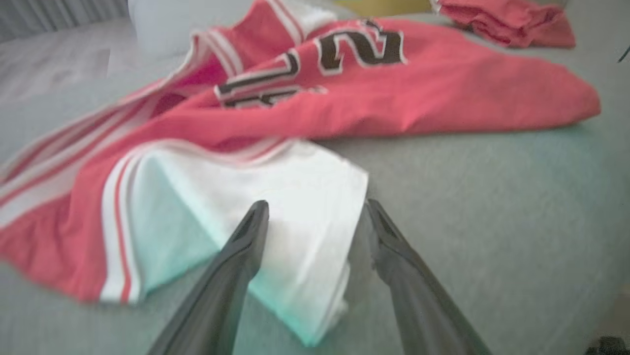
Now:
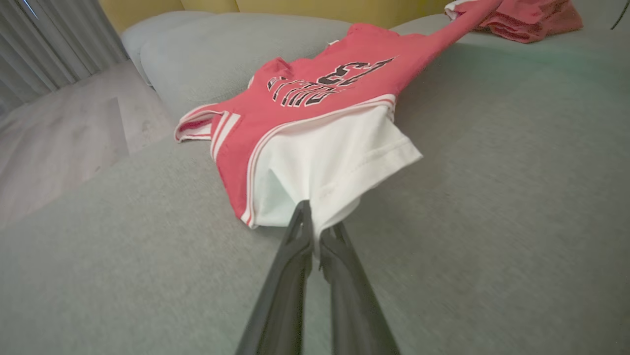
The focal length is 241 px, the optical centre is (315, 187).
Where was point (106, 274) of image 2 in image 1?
out of view
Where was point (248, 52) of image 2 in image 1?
[228, 15]
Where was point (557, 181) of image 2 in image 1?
[476, 188]
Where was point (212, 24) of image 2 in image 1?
out of view
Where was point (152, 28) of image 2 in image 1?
out of view
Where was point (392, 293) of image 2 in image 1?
[195, 281]
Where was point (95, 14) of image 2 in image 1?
out of view
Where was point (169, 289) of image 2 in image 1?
out of view
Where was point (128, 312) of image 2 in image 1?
out of view
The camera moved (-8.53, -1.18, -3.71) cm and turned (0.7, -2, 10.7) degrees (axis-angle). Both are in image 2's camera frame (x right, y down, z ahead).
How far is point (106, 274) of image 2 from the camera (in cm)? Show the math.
Match in image 1: out of view, so can't triangulate
Depth by eye ≈ 17.7 cm
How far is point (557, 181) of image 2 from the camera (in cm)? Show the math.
Match in image 1: (476, 188)
Lens distortion: too large to triangulate
Depth by eye ≈ 17.6 cm
